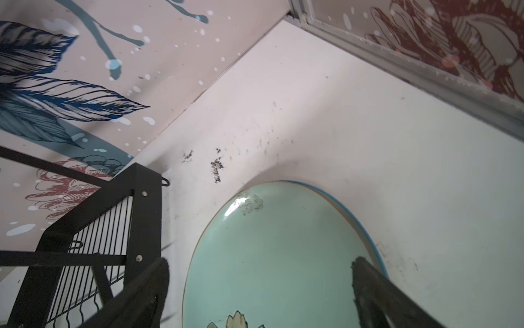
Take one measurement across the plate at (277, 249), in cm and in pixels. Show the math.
Physical span: about 20.5 cm
Edges: (192, 254), (378, 254)
Span in pixels = 378 - 192 = 186 px
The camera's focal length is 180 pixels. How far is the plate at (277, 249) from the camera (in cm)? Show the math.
Depth = focal length * physical span / span in pixels = 180 * 20.5 / 186 = 19.8 cm
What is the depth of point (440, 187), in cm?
17.7
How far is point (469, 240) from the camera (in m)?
0.155
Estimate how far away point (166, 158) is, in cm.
41.3
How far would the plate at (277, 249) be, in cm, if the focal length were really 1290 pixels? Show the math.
Depth = focal length * physical span / span in pixels = 1290 * 20.5 / 186 = 142.2 cm
